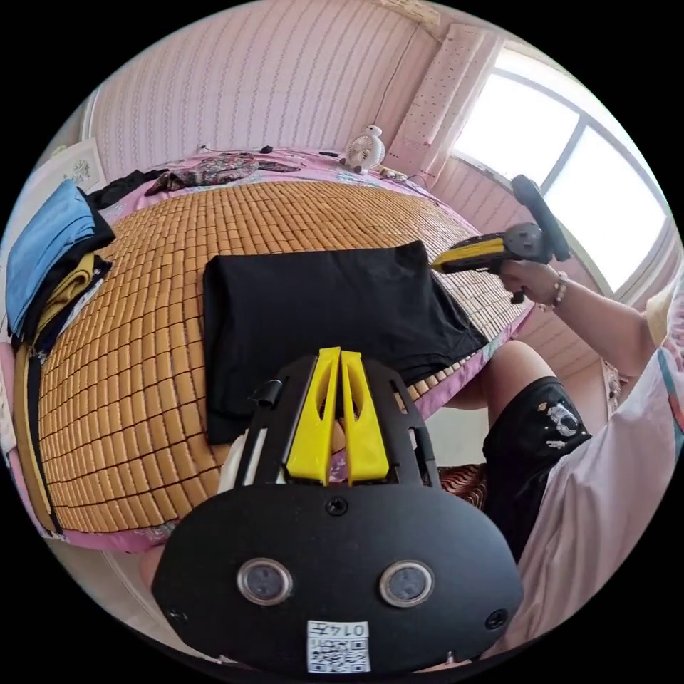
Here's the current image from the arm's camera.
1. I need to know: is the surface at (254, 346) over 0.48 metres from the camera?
No
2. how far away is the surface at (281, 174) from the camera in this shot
0.659 metres
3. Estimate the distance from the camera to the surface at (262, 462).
0.060 metres
